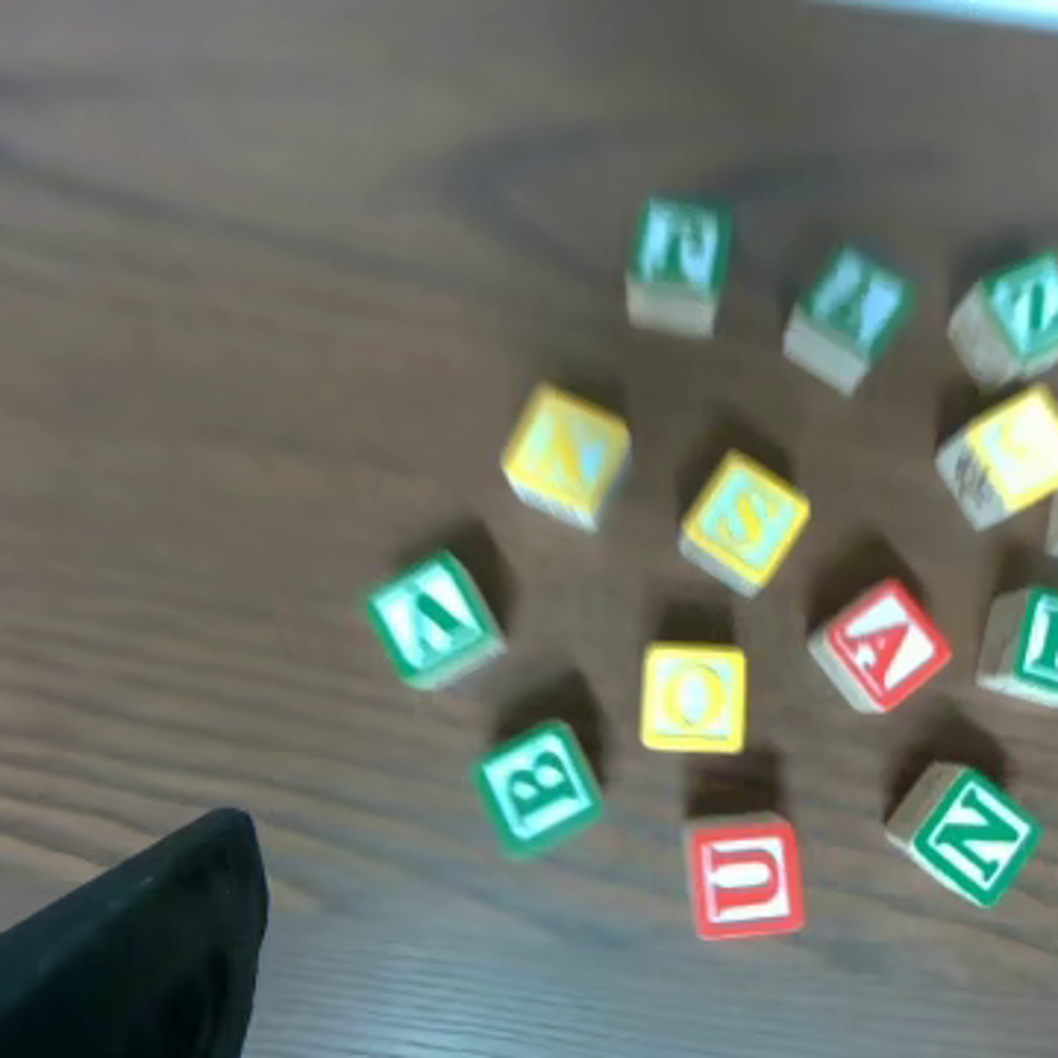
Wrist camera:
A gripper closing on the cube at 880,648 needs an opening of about 3.4 cm.
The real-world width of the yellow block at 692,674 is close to 3.0 cm.
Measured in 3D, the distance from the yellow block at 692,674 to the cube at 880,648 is 5.7 cm.
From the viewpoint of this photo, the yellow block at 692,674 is 28.4 cm away.
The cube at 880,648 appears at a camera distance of 28.8 cm.
